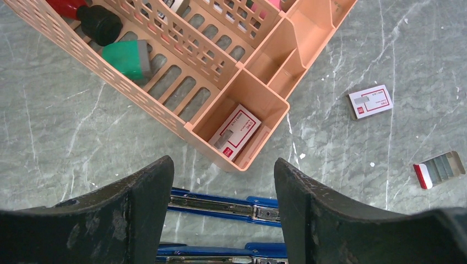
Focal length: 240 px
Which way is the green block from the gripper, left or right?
Left, that's it.
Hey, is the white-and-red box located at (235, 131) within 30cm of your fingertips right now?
yes
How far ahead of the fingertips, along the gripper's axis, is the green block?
It's 15.9cm.
